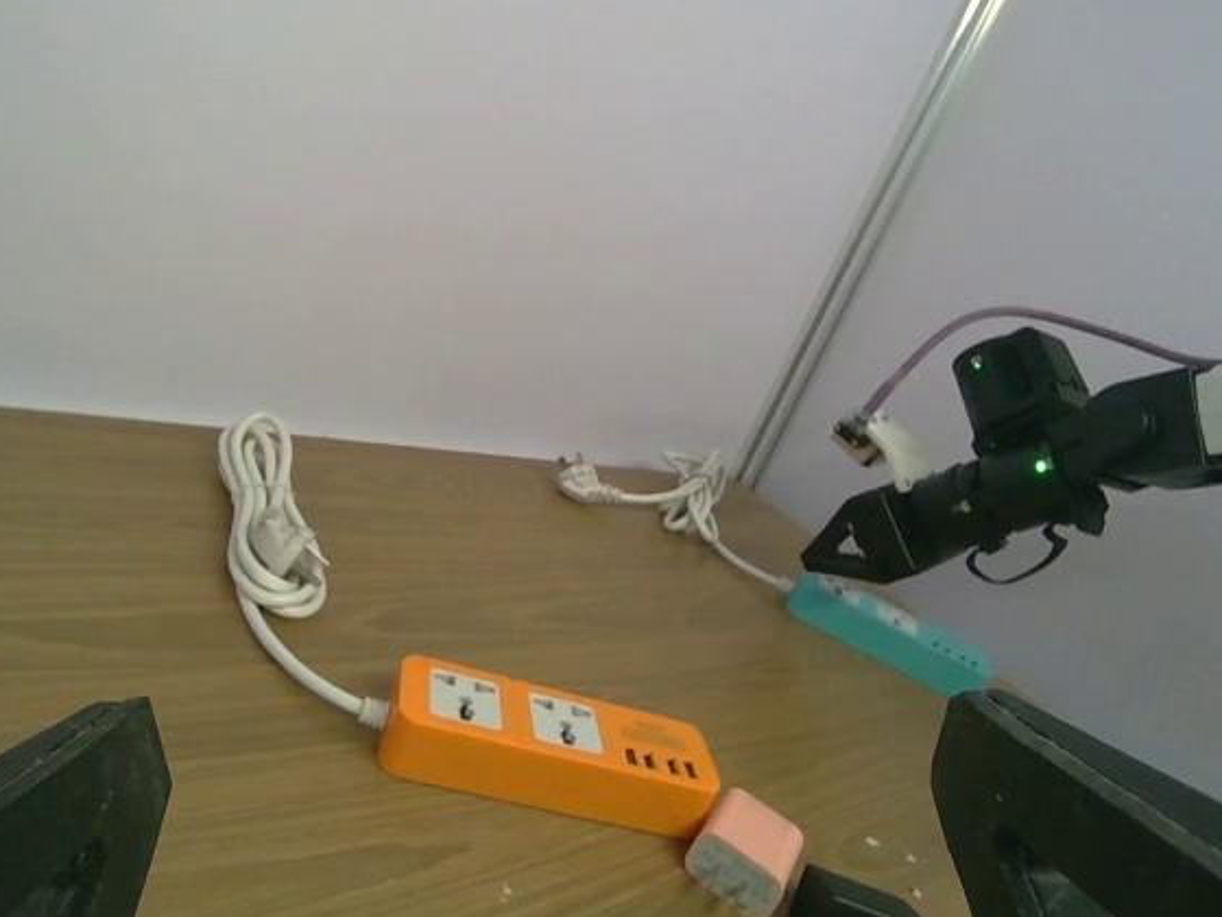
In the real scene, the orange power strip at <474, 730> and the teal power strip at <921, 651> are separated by 43.2 cm, point to point.
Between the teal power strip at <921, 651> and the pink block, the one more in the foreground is the pink block.
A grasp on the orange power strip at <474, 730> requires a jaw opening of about 5.5 cm.
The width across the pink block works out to 4.3 cm.
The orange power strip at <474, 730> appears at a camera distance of 37.1 cm.
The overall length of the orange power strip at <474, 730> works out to 15.6 cm.
